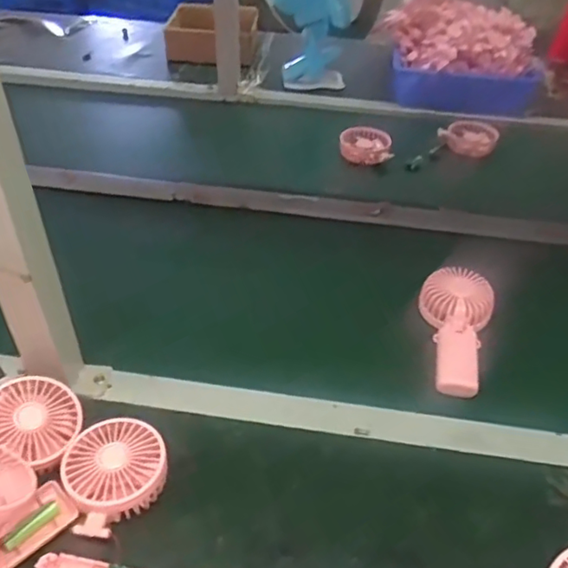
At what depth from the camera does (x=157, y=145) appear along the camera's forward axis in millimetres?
1278

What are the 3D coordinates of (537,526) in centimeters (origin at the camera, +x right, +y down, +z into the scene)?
(22.1, 21.2, 51.3)

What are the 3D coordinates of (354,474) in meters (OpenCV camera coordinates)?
(0.066, 0.178, 0.549)

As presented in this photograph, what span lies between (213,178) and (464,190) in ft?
1.663

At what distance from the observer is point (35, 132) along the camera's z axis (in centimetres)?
130.3

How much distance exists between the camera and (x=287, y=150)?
3.691 feet

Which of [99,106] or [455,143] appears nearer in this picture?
[455,143]

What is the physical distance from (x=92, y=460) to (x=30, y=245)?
0.195 m

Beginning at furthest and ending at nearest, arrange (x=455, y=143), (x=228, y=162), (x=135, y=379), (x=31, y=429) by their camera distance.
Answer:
(x=228, y=162)
(x=455, y=143)
(x=135, y=379)
(x=31, y=429)

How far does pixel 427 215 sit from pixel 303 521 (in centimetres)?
53.8

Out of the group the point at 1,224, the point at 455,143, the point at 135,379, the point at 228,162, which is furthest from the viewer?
the point at 228,162

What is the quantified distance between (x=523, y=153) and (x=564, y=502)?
104.8 centimetres

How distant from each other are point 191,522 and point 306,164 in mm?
736

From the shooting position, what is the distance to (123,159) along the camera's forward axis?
1.293 metres

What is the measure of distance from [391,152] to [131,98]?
0.613 meters

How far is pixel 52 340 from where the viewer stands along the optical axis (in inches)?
22.07

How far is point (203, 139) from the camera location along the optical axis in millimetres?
1234

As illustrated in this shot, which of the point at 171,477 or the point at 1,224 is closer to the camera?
the point at 1,224

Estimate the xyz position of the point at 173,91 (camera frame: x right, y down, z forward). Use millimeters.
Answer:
(-233, -407, 1239)

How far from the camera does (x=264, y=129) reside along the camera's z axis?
1.151 m

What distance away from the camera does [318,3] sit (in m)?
1.204

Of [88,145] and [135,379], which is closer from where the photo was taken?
[135,379]

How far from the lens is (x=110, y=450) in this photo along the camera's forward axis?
516 millimetres
